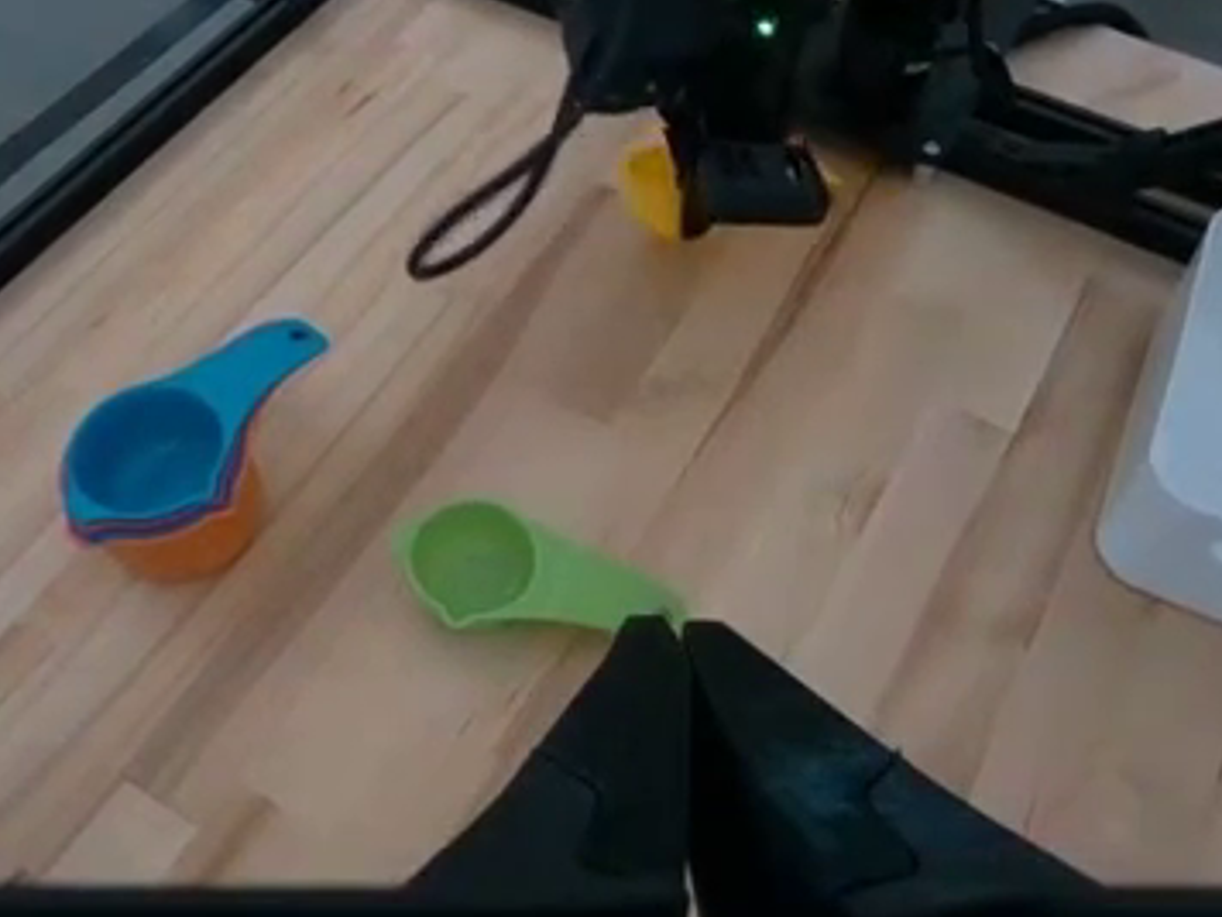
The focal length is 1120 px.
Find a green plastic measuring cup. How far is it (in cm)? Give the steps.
Position in the image: (496, 568)
Endpoints: (402, 563), (632, 568)
Size in pixels = √((632 − 402)² + (568 − 563)²) = 230 px
Physical size ≈ 10.5 cm
Distance = focal length × physical size / size in pixels = 1120 × 10.5 / 230 = 51.1 cm
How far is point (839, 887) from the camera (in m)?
0.060
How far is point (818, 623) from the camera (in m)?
0.524
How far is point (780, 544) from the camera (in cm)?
54.5
